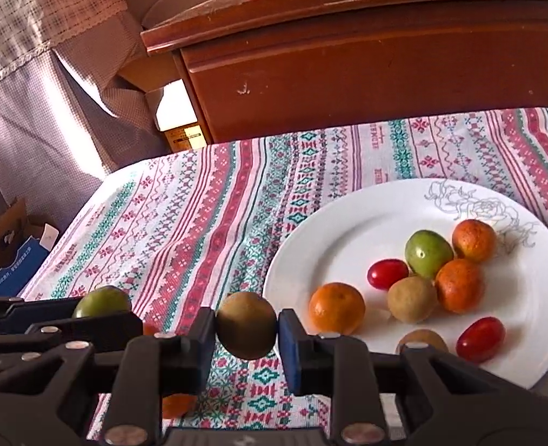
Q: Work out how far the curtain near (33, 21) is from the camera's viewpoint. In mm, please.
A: Somewhere near 476 mm.
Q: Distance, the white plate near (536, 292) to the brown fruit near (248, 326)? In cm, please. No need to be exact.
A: I get 19 cm.
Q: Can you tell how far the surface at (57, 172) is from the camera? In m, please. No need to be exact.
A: 0.61 m.
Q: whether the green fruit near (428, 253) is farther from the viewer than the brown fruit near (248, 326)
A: Yes.
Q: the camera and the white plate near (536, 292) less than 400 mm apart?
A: Yes.
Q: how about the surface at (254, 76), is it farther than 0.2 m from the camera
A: Yes.
